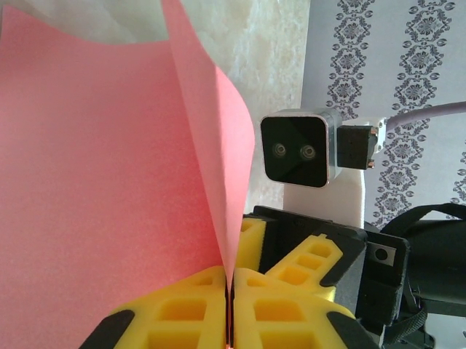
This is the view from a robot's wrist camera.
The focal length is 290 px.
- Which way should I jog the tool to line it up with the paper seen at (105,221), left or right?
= left
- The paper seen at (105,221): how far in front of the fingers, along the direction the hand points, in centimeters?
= 5.3
